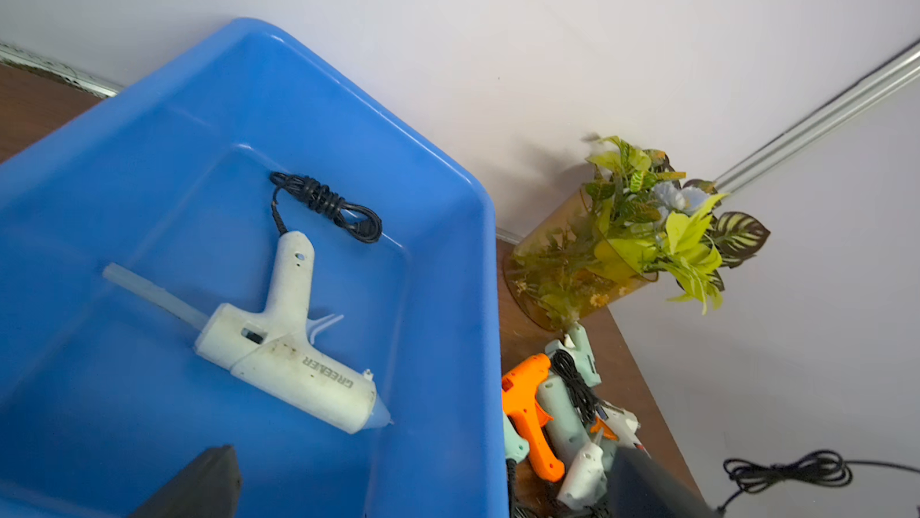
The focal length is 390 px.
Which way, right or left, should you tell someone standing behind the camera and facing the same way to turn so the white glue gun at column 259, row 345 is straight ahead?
left
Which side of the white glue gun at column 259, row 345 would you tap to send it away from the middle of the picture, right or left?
right
